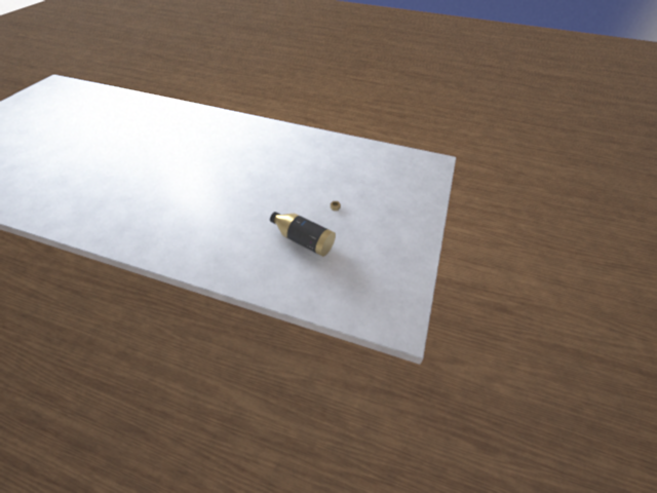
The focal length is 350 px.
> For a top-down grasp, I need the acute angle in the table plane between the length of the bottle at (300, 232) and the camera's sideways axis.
32 deg
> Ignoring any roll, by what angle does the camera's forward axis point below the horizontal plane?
49 deg
